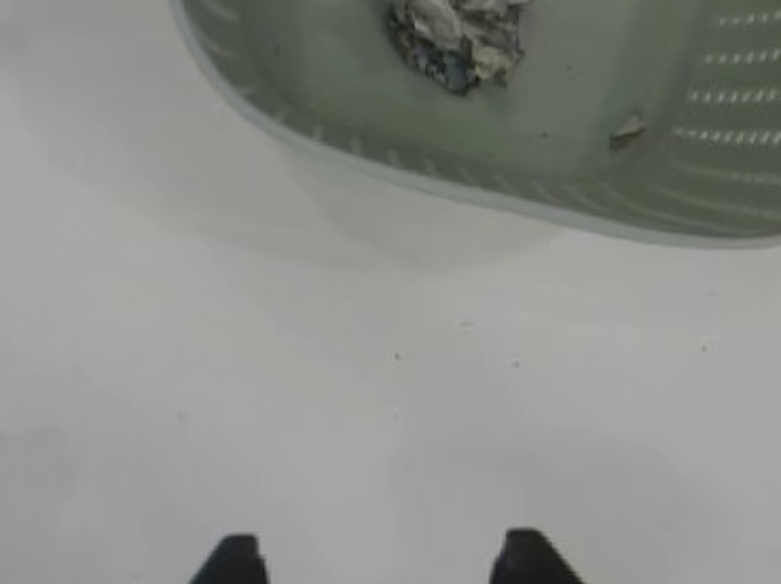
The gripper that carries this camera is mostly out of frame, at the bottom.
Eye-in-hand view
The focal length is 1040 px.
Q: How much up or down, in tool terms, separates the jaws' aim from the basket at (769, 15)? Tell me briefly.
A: Just 4.0 cm up.
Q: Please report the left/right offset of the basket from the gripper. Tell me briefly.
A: Something like 10.2 cm right.
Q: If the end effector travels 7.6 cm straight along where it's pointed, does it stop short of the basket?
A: yes
